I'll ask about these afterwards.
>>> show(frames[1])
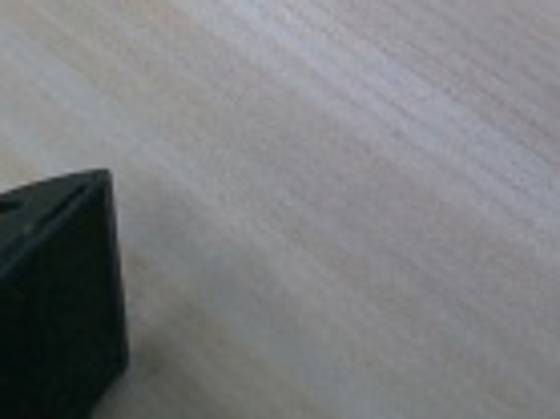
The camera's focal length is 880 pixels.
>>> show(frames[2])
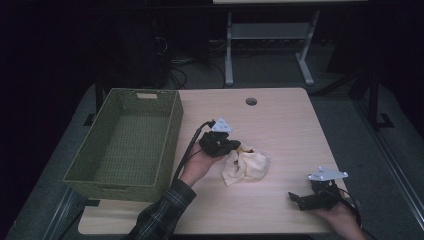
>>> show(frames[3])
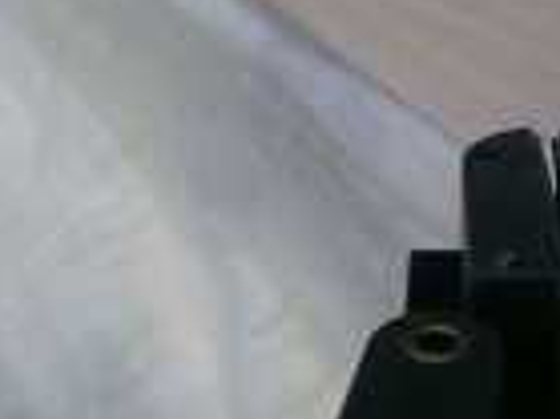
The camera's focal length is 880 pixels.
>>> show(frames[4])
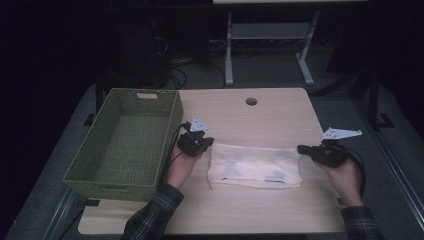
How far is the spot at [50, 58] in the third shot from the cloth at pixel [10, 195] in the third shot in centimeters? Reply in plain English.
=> Looks like 4.4 centimetres.
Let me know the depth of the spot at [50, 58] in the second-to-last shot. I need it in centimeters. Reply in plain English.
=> It's about 24.6 centimetres away.
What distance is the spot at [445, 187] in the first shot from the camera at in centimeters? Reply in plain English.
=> Roughly 10.5 centimetres from the viewpoint.
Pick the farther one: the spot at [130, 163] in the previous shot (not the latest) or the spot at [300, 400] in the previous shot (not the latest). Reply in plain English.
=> That would be the spot at [130, 163] in the previous shot (not the latest).
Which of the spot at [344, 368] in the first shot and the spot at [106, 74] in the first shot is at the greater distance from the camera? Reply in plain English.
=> The spot at [106, 74] in the first shot, I'd say.
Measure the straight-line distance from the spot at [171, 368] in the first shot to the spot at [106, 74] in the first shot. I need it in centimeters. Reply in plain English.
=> roughly 4.0 centimetres
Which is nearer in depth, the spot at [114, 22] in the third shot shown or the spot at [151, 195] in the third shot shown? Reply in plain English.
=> Looks like the spot at [151, 195] in the third shot shown.
